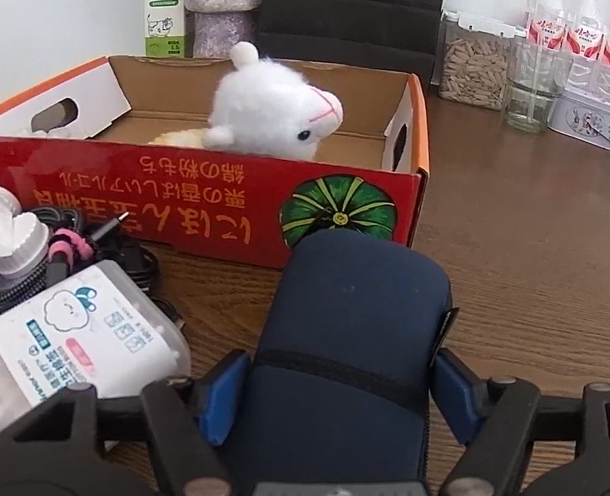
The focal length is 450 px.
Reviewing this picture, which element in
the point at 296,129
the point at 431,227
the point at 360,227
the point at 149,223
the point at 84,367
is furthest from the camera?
the point at 431,227

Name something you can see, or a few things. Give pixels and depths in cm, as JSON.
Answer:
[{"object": "navy pouch", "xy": [352, 329], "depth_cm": 13.5}]

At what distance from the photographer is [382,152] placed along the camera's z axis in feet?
1.32

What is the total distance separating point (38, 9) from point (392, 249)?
3.548ft

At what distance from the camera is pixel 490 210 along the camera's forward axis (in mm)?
327

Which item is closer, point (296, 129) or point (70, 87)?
point (296, 129)

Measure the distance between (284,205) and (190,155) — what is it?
0.05m

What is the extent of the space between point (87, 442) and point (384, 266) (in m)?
0.11

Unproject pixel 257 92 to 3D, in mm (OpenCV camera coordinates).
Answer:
(-22, -70, 194)

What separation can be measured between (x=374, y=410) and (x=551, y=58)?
1.870 ft

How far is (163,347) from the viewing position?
15.2cm

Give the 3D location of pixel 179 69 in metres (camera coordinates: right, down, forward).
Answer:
(-0.135, -0.187, 0.433)

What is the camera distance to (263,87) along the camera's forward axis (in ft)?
0.64

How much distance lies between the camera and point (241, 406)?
0.12 meters

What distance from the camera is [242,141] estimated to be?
203 millimetres

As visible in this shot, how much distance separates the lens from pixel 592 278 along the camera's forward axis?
26.2cm

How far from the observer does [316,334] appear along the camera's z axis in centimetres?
13.4

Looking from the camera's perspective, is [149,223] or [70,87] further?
[70,87]
